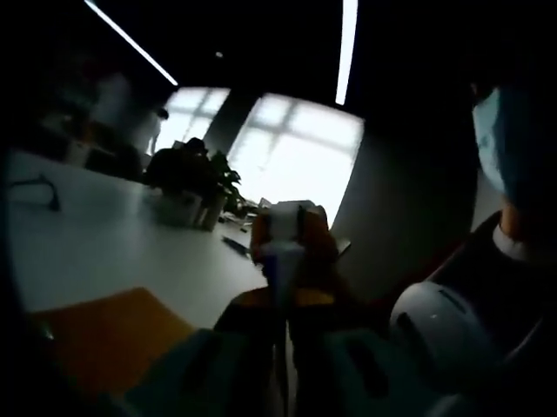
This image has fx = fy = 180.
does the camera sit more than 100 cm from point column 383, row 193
yes
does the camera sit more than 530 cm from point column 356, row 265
no
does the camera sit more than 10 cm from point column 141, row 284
yes
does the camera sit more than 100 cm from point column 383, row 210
yes
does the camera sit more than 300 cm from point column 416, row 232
no
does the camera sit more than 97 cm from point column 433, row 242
yes
